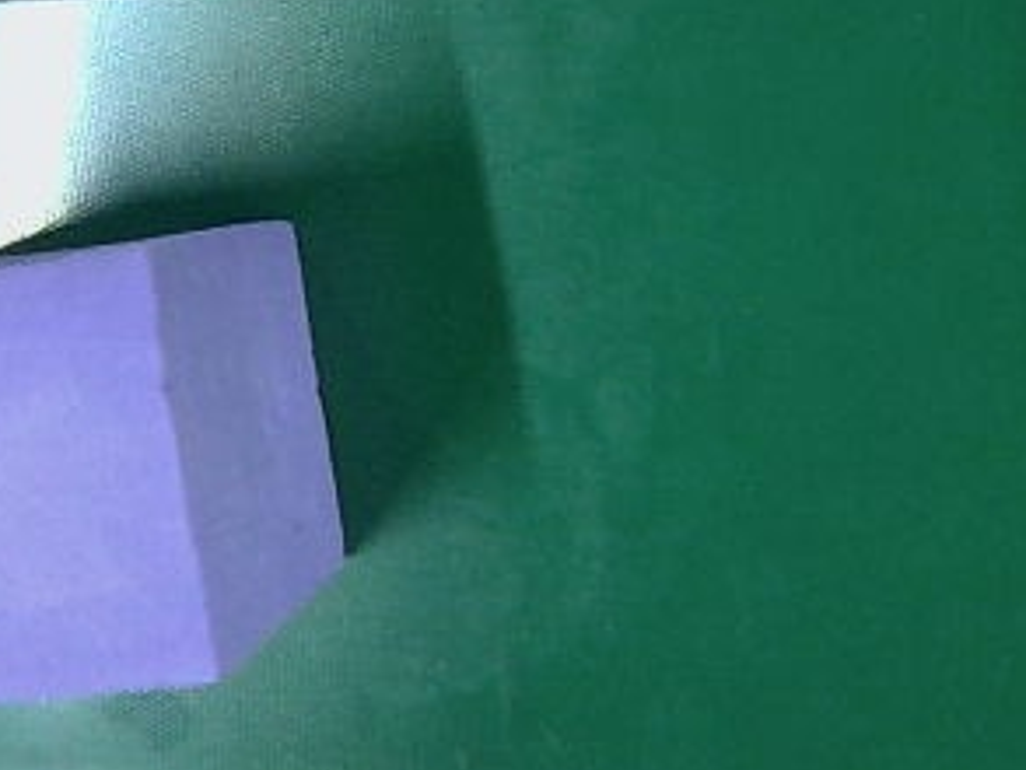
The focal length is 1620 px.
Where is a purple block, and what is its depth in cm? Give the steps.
Pixel: (50, 474)
Edges: (17, 259), (83, 695)
Size in the image = sqrt((83 - 17)**2 + (695 - 259)**2) = 441 px
Actual size ~ 5.9 cm
Depth = focal length * actual size / size in the image = 1620 * 5.9 / 441 = 21.7 cm
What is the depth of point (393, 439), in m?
0.28
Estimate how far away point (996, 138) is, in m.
0.27
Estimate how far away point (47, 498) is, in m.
0.22
